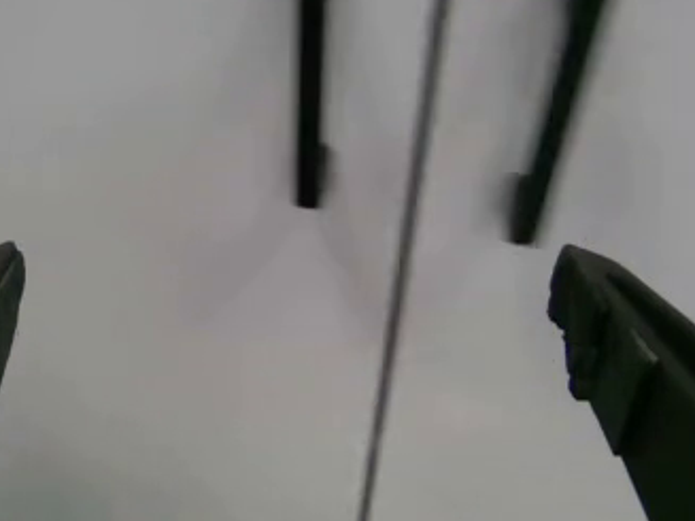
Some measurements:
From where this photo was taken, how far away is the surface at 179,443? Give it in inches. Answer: 15.7
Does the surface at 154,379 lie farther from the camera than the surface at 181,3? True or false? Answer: True
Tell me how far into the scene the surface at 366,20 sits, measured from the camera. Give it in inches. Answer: 9.4
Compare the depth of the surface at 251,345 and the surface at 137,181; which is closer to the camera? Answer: surface at 137,181
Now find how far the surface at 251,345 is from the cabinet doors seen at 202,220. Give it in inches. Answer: 2.9
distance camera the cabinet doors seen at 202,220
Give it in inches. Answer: 11.9
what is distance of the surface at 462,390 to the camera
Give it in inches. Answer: 13.0
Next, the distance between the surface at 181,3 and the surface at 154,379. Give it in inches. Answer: 8.1
